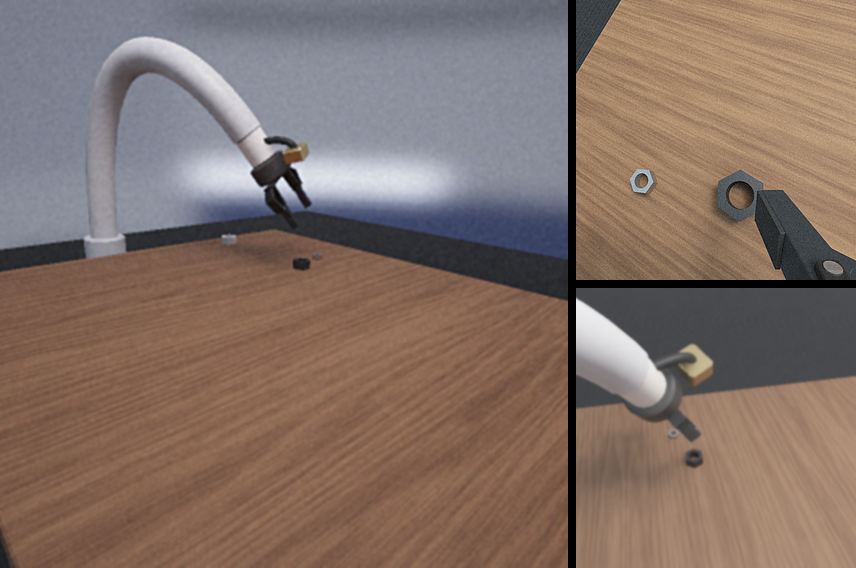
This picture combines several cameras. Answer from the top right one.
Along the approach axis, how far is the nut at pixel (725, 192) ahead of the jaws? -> 6.9 centimeters
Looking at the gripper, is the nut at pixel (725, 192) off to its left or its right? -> Right
